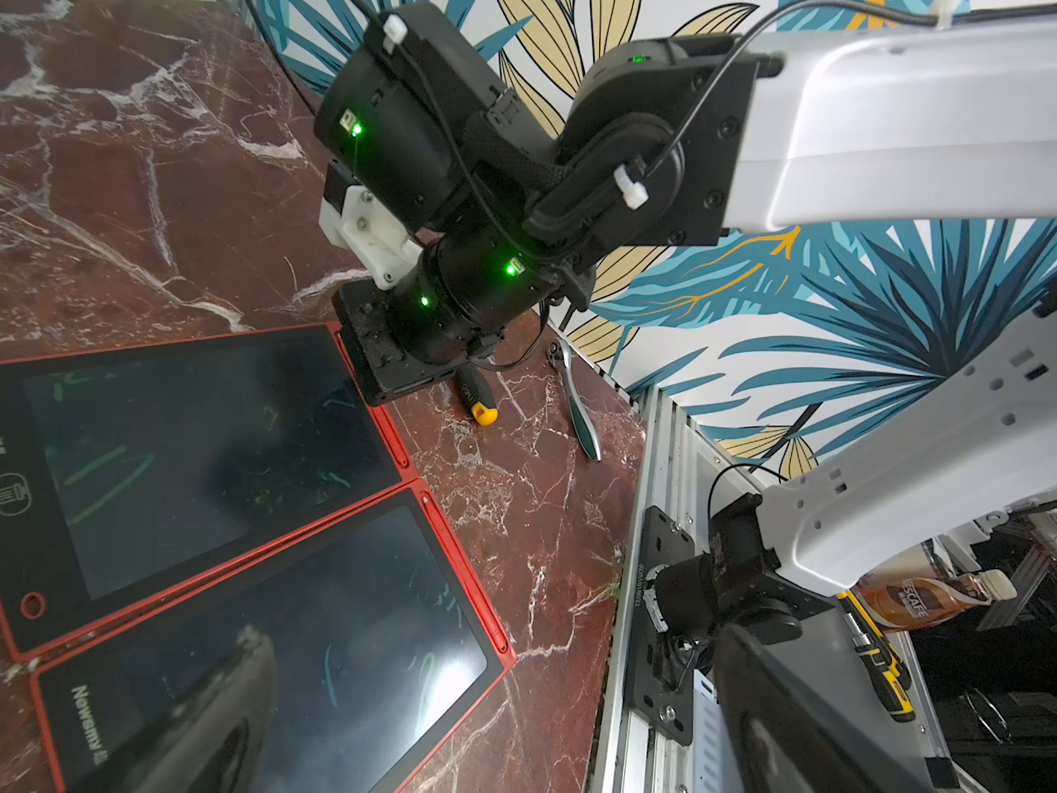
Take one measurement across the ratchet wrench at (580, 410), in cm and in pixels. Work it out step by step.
Real size ≈ 14.0 cm
Endpoints: (556, 341), (599, 461)
Size in pixels = √((599 − 556)² + (461 − 341)²) = 127 px
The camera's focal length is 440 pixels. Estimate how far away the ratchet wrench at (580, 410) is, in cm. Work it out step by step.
Distance = focal length × real size / size in pixels = 440 × 14.0 / 127 = 48.5 cm
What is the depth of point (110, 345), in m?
0.27
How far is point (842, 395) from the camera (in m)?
0.58
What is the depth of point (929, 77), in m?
0.14
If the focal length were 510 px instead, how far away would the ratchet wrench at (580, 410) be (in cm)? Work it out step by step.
Distance = focal length × real size / size in pixels = 510 × 14.0 / 127 = 56.2 cm
